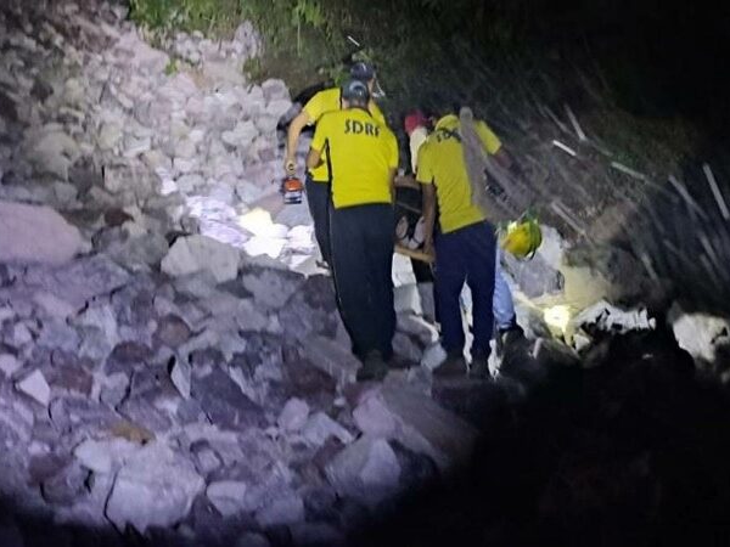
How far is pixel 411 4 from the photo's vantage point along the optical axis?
959cm

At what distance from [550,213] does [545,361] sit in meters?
2.76

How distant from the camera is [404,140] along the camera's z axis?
8.42 meters

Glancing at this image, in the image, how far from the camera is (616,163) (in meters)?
8.62

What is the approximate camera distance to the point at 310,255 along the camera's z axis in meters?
6.69

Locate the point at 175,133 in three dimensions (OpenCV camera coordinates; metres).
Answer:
(-1.88, -1.39, 7.75)

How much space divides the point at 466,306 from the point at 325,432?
6.32 ft

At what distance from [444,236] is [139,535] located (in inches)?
106

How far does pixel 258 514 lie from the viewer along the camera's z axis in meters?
4.28

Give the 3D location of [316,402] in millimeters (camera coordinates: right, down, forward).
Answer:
(-317, 853, 5179)

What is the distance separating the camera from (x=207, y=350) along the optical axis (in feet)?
17.1

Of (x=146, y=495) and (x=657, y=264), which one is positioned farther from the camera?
(x=657, y=264)

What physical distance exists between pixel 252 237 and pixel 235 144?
146cm

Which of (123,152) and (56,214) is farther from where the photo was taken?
(123,152)

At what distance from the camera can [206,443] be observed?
4629mm

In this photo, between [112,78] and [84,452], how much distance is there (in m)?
4.90

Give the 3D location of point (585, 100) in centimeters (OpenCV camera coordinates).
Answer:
(246, -193, 889)

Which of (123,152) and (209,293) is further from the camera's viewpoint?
(123,152)

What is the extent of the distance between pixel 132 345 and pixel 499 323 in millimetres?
2739

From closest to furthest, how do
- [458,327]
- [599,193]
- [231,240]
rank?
[458,327]
[231,240]
[599,193]

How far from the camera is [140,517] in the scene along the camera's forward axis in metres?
4.06

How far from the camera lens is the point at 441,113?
9.10 m

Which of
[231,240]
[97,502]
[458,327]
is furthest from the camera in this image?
[231,240]
